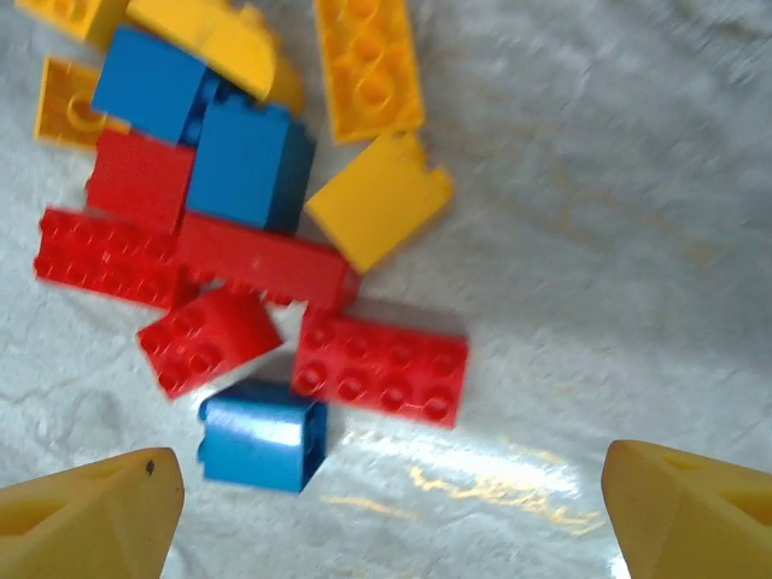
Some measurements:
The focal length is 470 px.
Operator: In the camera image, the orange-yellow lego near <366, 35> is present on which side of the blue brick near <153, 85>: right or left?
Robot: right
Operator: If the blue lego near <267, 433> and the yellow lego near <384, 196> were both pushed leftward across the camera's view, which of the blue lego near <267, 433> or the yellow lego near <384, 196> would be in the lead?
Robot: the blue lego
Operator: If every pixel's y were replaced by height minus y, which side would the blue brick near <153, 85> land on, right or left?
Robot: left
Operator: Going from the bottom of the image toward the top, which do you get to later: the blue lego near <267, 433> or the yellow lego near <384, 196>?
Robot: the yellow lego
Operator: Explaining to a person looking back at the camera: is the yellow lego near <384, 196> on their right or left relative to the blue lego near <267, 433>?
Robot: left
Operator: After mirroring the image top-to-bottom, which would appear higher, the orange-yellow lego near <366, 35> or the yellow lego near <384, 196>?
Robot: the yellow lego
